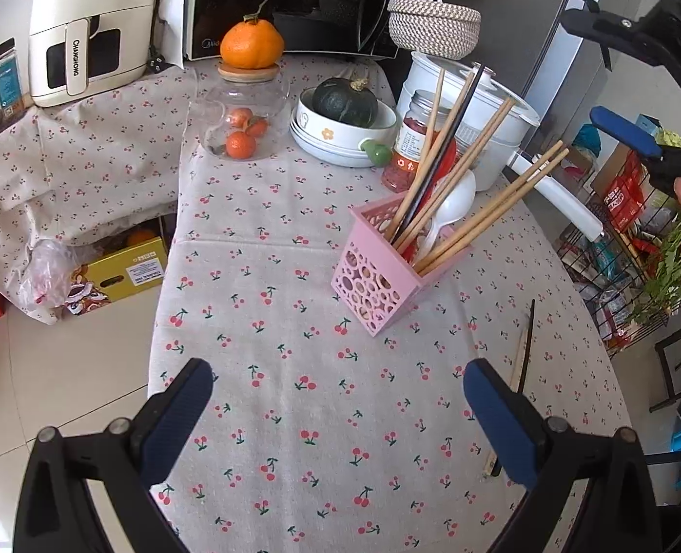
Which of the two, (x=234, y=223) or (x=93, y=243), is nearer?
(x=234, y=223)

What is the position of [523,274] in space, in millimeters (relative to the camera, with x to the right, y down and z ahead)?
(268, -4, 382)

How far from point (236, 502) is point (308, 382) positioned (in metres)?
0.12

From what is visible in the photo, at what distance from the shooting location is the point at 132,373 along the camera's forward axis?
45.2cm

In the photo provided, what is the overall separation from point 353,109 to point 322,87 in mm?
57

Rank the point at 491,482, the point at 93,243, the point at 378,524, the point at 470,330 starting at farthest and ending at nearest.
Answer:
the point at 93,243
the point at 470,330
the point at 491,482
the point at 378,524

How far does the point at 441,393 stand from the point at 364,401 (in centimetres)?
7.6

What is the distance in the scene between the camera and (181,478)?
159 millimetres

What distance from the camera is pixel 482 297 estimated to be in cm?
33.5

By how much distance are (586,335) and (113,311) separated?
87.5 cm

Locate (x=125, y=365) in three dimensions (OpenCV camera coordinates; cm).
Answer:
(-41.8, 17.3, 45.5)

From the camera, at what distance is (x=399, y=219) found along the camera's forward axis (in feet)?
0.81

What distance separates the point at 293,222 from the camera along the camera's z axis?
1.079 feet

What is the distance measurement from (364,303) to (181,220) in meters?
0.22

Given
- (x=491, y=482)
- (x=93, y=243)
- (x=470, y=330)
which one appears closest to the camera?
(x=491, y=482)

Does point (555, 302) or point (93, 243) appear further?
point (93, 243)

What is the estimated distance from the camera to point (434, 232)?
0.24 metres

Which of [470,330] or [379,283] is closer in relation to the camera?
[379,283]

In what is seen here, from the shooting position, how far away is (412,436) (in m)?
0.22

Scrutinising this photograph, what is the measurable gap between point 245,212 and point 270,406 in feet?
0.69

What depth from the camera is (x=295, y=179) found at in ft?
1.23

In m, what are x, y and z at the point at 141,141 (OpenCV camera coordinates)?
(-0.335, -0.229, 0.385)

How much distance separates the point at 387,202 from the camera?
232 mm
